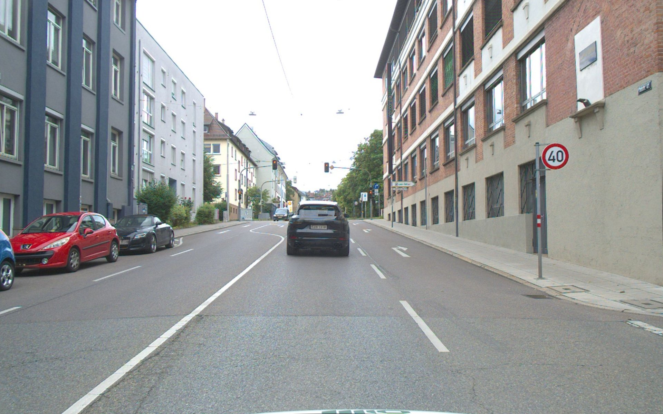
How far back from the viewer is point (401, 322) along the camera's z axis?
7.51m

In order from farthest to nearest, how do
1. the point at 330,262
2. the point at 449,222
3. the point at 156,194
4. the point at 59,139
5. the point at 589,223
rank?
the point at 156,194
the point at 449,222
the point at 59,139
the point at 330,262
the point at 589,223

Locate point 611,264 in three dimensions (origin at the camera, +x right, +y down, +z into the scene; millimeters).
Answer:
(6382, 1342, 12972)

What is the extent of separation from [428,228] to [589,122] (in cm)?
2171

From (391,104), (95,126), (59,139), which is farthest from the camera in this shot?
(391,104)

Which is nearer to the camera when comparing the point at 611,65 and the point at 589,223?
the point at 611,65

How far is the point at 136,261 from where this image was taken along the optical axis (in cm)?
1706

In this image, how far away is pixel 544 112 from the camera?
16.7m

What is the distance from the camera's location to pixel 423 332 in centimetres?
690

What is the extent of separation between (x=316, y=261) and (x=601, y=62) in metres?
8.71

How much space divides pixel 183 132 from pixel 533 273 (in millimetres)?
43285

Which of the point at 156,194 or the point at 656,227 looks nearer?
the point at 656,227

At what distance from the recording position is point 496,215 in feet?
72.3

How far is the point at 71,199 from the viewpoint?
2238 cm

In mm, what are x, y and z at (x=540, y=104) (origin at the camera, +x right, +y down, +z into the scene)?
(6161, -2855, 16880)

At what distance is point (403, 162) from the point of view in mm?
46867

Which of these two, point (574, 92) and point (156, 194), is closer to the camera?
point (574, 92)

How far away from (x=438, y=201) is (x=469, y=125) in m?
7.51

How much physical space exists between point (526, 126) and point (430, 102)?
17.4m

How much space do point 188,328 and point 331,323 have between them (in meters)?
1.84

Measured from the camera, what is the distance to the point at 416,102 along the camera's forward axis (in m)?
39.9

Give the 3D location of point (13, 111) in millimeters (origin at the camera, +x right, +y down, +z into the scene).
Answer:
(-10945, -2953, 18850)

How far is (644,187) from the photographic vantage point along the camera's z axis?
1158 cm
